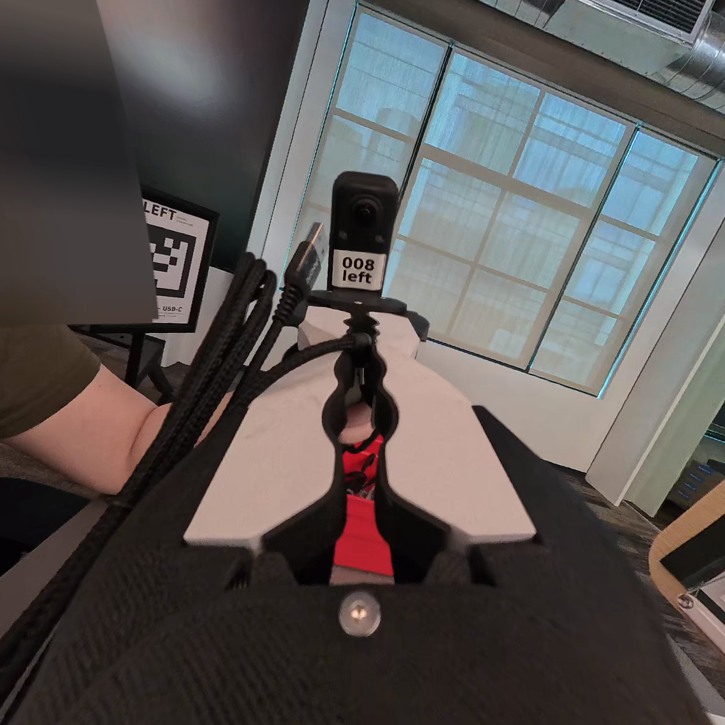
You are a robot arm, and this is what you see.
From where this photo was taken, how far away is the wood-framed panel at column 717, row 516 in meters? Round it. ~0.4 m
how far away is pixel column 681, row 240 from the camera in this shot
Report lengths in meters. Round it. ~2.8 m
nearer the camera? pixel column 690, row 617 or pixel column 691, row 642 pixel column 690, row 617
